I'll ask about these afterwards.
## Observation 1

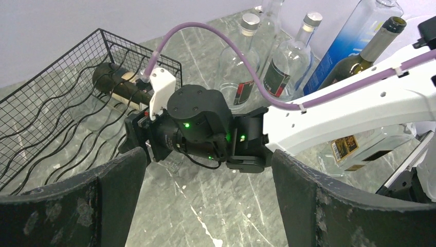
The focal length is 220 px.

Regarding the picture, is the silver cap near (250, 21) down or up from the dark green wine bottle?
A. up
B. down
A
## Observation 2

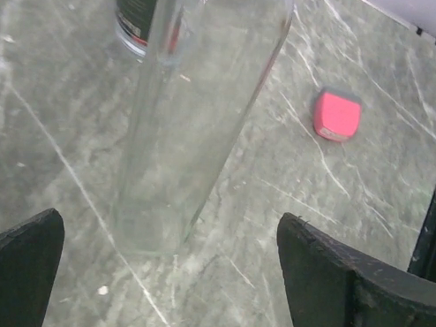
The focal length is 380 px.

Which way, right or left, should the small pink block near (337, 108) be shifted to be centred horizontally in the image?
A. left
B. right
A
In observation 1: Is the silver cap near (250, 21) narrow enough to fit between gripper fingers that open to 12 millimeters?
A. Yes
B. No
B
